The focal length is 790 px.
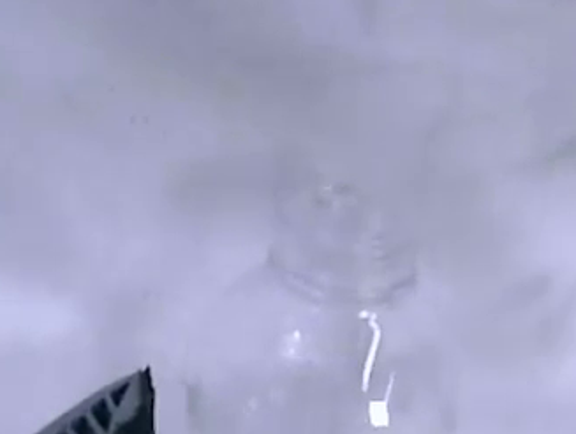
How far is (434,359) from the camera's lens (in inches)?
5.70

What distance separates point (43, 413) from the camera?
147mm

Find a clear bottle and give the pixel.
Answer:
(323, 380)

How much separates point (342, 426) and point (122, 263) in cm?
5.3

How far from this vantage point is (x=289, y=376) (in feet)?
0.477

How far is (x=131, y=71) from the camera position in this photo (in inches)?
4.68

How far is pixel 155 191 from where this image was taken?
128 mm

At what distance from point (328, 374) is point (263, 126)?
49 millimetres

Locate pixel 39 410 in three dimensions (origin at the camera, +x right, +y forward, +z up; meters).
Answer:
(-0.047, 0.146, -0.037)

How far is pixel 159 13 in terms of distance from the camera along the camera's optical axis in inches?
4.55

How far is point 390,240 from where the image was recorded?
0.439 feet

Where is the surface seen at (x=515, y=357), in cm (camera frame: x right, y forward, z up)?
(4.0, 14.5, -2.5)

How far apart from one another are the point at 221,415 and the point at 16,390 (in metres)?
0.039

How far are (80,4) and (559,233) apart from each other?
0.274ft

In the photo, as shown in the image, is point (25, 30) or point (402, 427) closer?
point (25, 30)

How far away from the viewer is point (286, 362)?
144 mm
